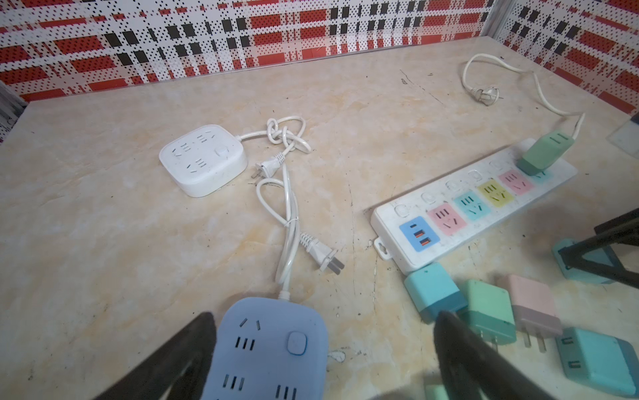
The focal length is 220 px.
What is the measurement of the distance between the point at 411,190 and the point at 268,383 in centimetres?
27.2

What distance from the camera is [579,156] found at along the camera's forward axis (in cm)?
37.9

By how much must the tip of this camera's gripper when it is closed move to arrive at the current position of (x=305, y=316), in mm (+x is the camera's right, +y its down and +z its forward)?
(-16, 50, 108)

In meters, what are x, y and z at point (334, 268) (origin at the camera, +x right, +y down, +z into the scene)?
(0.012, 0.071, 0.242)

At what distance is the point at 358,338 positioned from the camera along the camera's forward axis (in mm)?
222

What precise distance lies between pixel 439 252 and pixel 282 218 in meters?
0.18

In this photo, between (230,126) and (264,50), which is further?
(264,50)

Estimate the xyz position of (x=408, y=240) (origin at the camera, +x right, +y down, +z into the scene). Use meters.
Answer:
(0.095, 0.045, 0.249)

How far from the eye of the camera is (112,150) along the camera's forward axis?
0.36 meters

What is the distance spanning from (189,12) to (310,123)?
343 millimetres

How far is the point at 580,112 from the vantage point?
450mm

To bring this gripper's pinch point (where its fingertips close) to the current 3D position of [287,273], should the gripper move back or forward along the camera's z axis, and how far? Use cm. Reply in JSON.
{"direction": "forward", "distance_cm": 12.7}

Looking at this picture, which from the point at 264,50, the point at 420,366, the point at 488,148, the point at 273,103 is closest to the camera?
the point at 420,366

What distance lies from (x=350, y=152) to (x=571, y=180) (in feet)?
1.12

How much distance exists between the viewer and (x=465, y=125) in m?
0.42

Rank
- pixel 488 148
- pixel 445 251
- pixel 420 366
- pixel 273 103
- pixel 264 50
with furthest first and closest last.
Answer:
1. pixel 264 50
2. pixel 273 103
3. pixel 488 148
4. pixel 445 251
5. pixel 420 366

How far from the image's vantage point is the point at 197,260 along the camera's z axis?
0.26 meters

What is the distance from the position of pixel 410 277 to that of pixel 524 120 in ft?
1.37

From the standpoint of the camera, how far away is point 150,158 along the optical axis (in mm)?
352

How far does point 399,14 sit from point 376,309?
2.307 ft

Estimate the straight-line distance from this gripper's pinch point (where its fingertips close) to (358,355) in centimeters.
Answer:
15.2

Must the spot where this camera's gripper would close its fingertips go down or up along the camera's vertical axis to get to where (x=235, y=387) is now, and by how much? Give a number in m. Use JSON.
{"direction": "down", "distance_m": 0.087}

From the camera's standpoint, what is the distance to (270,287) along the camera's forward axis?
24.7cm

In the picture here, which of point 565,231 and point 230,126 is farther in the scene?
point 230,126

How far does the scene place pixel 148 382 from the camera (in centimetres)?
6.2

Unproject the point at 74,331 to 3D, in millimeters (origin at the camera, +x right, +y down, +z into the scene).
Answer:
(-242, 122, 219)

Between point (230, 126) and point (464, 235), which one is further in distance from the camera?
point (230, 126)
